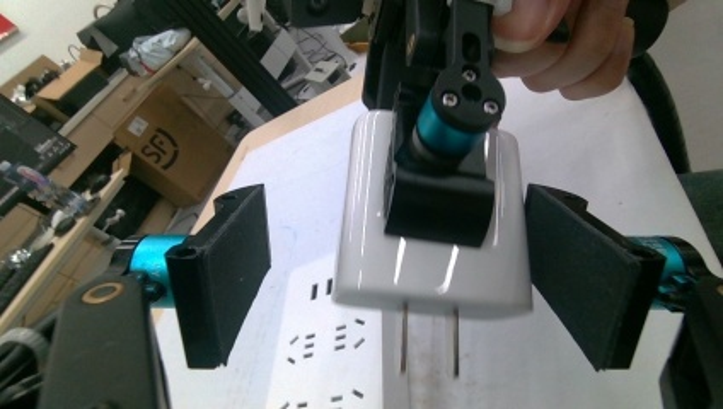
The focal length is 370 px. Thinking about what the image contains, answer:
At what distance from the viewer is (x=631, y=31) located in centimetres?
14.9

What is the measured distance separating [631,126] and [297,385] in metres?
0.272

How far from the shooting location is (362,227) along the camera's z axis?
0.109 metres

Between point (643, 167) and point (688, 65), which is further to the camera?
point (688, 65)

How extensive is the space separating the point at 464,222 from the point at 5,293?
1.578 m

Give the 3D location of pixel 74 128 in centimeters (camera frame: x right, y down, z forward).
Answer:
(-165.3, -43.7, 210.8)

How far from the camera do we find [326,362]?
0.744 ft

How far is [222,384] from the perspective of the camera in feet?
1.021

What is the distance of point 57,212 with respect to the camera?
57.34 inches

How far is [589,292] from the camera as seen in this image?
8.0 centimetres

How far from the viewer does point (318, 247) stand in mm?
350

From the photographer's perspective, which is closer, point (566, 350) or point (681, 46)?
point (566, 350)

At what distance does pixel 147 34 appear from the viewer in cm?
223.8

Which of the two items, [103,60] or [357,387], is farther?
[103,60]

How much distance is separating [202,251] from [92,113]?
269.9cm

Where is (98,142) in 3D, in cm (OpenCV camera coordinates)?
(-157.2, -37.2, 218.9)

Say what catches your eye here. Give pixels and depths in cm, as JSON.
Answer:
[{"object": "glossy white plastic charger", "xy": [427, 256], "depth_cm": 10.7}]

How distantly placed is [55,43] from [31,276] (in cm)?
220.1
